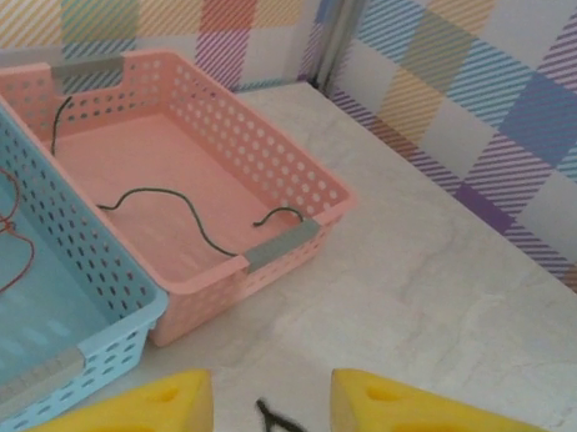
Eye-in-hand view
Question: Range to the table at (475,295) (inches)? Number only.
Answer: 20.3

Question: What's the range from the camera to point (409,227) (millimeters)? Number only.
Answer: 569

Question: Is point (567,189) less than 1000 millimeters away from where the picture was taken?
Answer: yes

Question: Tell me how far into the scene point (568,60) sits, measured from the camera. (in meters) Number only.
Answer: 0.575

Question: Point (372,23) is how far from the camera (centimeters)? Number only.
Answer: 74.7

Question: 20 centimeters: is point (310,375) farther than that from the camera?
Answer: yes

